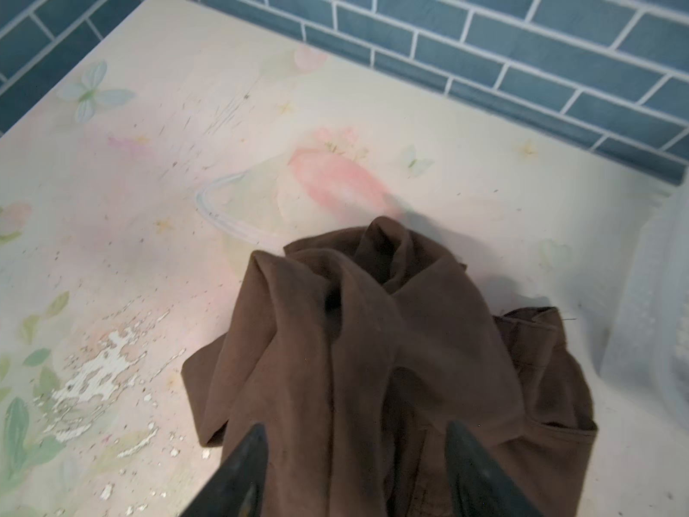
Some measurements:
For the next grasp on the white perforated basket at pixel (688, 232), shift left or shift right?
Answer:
right
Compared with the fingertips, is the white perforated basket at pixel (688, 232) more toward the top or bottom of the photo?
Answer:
top
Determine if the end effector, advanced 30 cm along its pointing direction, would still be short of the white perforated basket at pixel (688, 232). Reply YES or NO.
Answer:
NO
